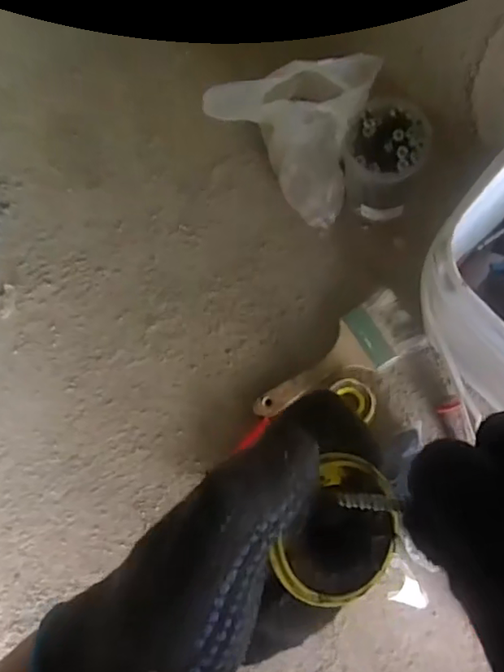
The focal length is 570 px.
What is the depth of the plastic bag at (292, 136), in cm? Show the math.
Edge pixels: (202, 97), (368, 97)
Physical span across the view ≈ 17.0 cm
Apparent span = 368 - 202 = 166 px
Distance from the camera = focal length × physical span / apparent span = 570 × 17.0 / 166 = 58.4 cm
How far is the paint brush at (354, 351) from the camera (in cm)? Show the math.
Edge pixels: (256, 415), (395, 294)
Physical span across the view ≈ 20.8 cm
Apparent span = √((395 - 256)² + (415 - 294)²) = 184 px
Distance from the camera = focal length × physical span / apparent span = 570 × 20.8 / 184 = 64.4 cm
